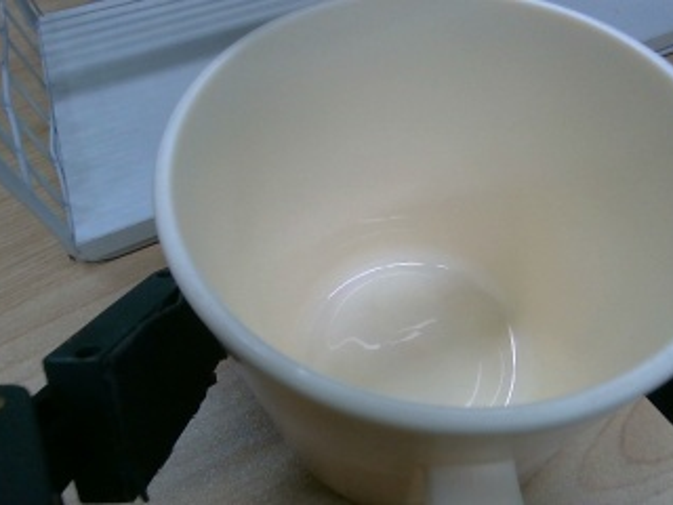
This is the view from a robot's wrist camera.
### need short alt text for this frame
Empty cream mug at the gripper

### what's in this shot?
A cream mug seen from above between dark gripper fingers, on a wood-grain surface with a white wire rack and tray behind it.

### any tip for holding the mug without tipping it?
Grip gently, keep it upright

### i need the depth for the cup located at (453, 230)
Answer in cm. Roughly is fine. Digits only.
13

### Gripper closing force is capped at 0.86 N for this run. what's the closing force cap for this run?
0.86 N

